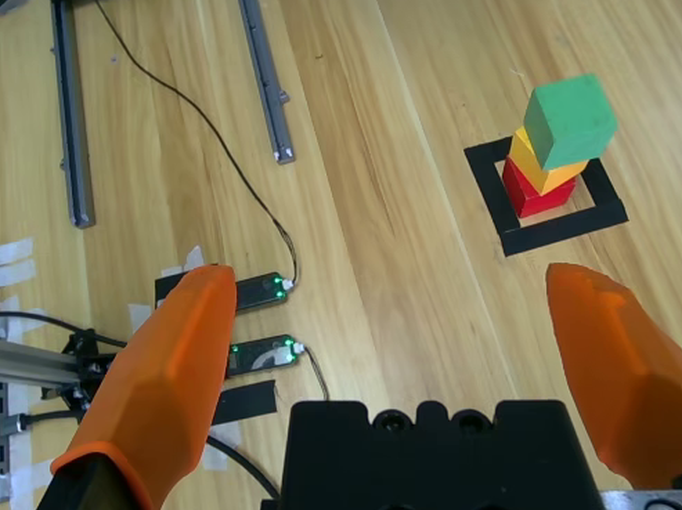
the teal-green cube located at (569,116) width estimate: 53mm
